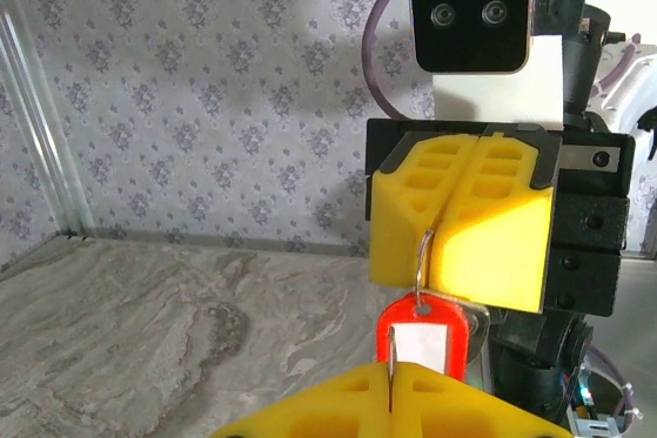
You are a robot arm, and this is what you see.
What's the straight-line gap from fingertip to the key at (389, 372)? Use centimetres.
1.2 centimetres away.
